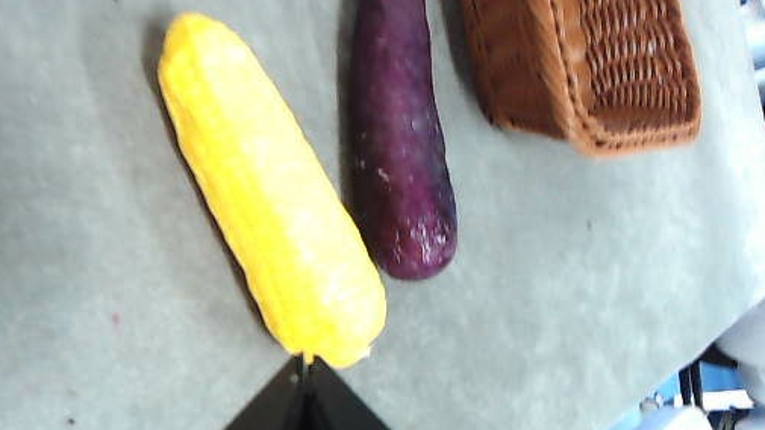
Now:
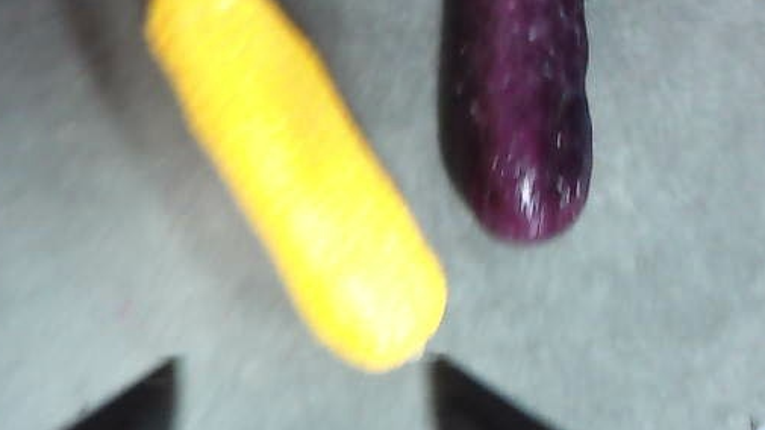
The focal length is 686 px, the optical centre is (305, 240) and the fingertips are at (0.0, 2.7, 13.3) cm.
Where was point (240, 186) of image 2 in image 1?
[234, 202]
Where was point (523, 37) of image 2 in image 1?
[409, 126]
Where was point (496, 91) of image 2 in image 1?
[397, 159]
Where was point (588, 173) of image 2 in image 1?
[454, 227]
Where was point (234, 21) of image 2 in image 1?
[242, 69]
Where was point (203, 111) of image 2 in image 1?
[217, 134]
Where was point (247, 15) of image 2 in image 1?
[251, 67]
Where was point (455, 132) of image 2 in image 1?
[359, 197]
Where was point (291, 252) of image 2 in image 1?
[283, 253]
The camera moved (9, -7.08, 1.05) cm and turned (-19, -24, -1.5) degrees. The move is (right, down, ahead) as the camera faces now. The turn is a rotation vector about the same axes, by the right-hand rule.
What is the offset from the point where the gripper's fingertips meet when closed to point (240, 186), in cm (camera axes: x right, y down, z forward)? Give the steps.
In image 1: (234, 202)
Lens distortion: small
With the camera's turn undone = (234, 202) rotated by (19, 24, 1.5) degrees = (543, -49)
Parallax in x = 543 - 240 = 303 px
Pixels from centre = 543 - 305 = 238 px
Depth = (focal length · move right - pixels from centre · move ahead) / parallax = (686 · 9 - 238 · 1.05) / 303 = (6174 - 249.9) / 303 = 5924.1 / 303 = 19.6 cm
Right of the camera = (x - centre x) · depth / focal length = (240 - 305) · 19.6 / 686 = -1.9 cm
Down from the camera = (y - centre y) · depth / focal length = (186 - 240) · 19.6 / 686 = -1.5 cm
Offset = (right, down, depth) - fingertips = (-1.9, -1.5, 19.6) - (0.0, 2.7, 13.3) = (-1.9, -4.2, 6.3) cm
Between the fingers? no
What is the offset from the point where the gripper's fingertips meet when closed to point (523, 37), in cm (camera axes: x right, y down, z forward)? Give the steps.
In image 1: (409, 126)
Lens distortion: small
With the camera's turn undone = (409, 126) rotated by (19, 24, 1.5) degrees = (796, -177)
Parallax in x = 796 - 523 = 273 px
Pixels from centre = 796 - 305 = 491 px
Depth = (focal length · move right - pixels from centre · move ahead) / parallax = (686 · 9 - 491 · 1.05) / 273 = (6174 - 515.55) / 273 = 5658.45 / 273 = 20.7 cm
Right of the camera = (x - centre x) · depth / focal length = (523 - 305) · 20.7 / 686 = 6.6 cm
Down from the camera = (y - centre y) · depth / focal length = (37 - 240) · 20.7 / 686 = -6.1 cm
Offset = (right, down, depth) - fingertips = (6.6, -6.1, 20.7) - (0.0, 2.7, 13.3) = (6.6, -8.8, 7.4) cm
Between the fingers? no
